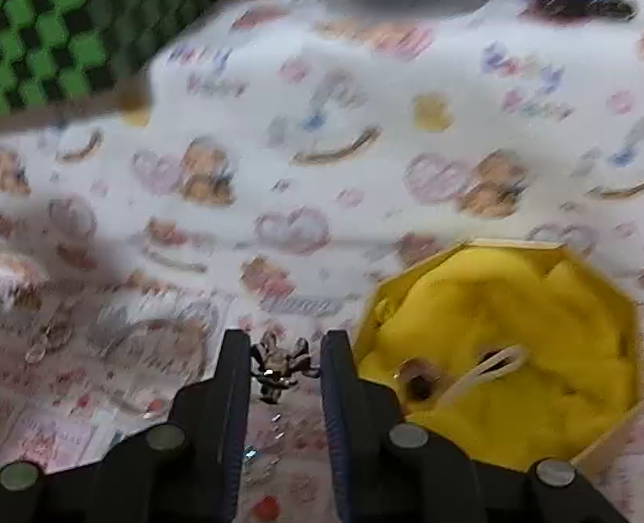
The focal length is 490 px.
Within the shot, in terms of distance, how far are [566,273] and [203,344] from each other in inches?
7.26

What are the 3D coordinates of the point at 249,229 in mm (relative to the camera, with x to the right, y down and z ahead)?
(-36, -16, 237)

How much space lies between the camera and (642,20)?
0.15 m

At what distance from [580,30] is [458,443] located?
0.516ft

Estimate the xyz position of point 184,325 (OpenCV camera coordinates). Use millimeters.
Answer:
(-77, 37, 264)

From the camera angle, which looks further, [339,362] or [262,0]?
[262,0]

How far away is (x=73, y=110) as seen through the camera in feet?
0.67

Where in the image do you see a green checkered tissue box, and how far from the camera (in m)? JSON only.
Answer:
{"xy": [28, 3], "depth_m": 0.146}

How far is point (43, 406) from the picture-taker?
0.743 ft

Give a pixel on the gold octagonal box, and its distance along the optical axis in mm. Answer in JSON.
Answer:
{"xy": [564, 385], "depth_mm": 179}

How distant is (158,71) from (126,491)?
0.18m

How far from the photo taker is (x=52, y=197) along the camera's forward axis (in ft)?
0.81

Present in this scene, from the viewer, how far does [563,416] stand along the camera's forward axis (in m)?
0.17

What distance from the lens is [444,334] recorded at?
205 mm

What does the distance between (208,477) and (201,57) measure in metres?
0.17

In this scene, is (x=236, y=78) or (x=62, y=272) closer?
(x=236, y=78)

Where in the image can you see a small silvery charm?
(279,364)

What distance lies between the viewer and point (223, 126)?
20.0 centimetres

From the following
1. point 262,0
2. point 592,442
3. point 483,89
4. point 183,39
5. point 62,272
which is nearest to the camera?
point 592,442

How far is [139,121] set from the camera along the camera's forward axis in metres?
0.20
